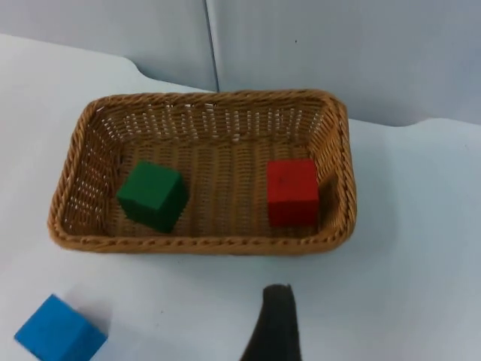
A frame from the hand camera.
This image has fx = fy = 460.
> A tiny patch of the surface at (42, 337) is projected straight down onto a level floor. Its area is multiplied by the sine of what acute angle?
89 deg.
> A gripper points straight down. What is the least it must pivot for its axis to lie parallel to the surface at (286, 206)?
2 deg.
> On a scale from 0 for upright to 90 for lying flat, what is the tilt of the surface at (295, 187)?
89 deg.
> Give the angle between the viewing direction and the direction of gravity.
34 deg.
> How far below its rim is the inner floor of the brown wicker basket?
56 millimetres.
